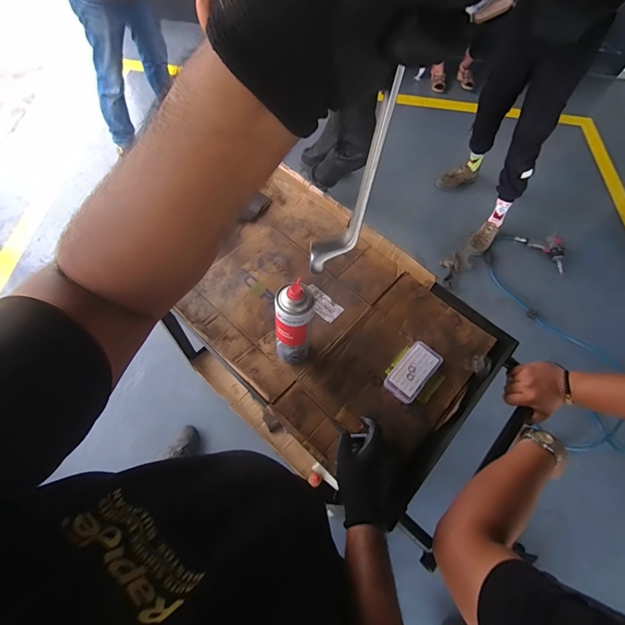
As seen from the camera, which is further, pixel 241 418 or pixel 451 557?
pixel 241 418

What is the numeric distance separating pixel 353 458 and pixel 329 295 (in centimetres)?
36.0

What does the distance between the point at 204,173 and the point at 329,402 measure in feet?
1.84

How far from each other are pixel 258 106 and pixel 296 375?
58.5cm

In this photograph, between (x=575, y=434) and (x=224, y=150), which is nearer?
(x=224, y=150)

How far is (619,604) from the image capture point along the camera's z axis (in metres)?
1.04

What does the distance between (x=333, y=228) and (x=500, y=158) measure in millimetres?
1577

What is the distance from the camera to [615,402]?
0.59m

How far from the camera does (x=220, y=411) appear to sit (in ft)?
4.55

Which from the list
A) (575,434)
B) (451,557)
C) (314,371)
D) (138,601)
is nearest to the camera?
(138,601)

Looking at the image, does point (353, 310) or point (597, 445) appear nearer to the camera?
point (353, 310)

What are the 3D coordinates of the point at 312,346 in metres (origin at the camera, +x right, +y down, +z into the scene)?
(0.001, 0.071, 0.732)

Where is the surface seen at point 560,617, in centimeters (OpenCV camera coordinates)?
(26.3, 32.3, 37.4)

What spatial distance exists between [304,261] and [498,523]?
60.9cm

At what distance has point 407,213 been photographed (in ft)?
6.62

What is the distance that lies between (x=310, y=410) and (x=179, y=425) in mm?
916

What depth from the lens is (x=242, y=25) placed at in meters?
0.14

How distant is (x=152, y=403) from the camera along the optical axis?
4.820ft

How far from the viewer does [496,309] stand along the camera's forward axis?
5.328 ft

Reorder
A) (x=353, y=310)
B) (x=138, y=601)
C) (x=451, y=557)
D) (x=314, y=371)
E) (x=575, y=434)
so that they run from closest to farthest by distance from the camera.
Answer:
(x=138, y=601) < (x=451, y=557) < (x=314, y=371) < (x=353, y=310) < (x=575, y=434)

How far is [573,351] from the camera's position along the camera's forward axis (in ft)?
5.13

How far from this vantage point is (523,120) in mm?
1643

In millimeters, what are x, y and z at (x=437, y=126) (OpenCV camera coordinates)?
(720, -1070, 2029)
